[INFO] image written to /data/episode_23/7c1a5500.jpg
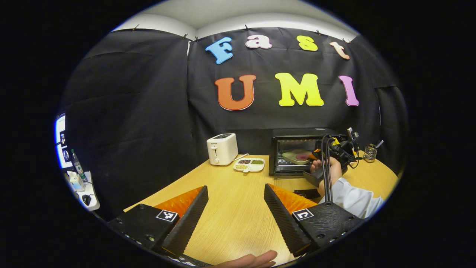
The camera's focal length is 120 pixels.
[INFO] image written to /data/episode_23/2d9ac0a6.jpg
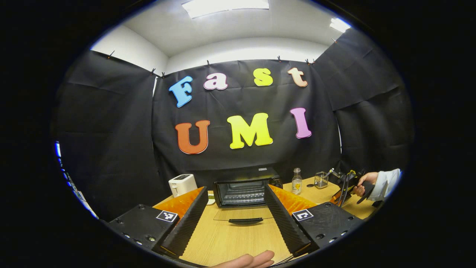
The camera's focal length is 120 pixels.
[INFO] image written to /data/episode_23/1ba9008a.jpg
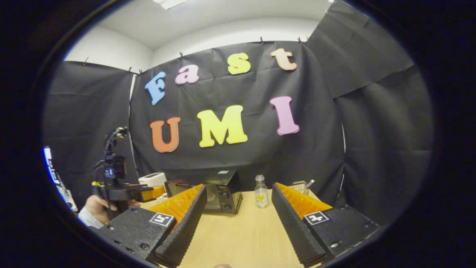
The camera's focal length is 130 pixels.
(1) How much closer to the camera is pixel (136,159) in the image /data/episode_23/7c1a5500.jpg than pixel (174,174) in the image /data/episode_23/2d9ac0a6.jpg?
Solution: 35.5 cm
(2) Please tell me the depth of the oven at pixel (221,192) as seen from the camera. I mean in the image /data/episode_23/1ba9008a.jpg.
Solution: 51.5 cm
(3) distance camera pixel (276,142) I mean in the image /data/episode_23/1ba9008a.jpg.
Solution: 87.0 cm
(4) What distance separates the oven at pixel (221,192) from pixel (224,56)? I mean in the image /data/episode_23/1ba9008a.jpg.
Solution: 115.5 cm
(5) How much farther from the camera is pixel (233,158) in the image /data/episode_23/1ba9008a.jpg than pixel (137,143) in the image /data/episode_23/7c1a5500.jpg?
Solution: 38.4 cm
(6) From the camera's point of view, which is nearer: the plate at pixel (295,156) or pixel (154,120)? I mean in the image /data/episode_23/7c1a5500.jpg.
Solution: The plate at pixel (295,156)
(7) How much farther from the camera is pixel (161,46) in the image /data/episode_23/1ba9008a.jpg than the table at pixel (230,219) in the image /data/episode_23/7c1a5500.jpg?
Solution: 120.0 cm
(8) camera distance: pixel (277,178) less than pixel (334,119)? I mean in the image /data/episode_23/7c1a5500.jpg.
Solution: Yes
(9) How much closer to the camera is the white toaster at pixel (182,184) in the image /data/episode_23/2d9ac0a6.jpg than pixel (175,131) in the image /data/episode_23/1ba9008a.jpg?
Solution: 38.6 cm
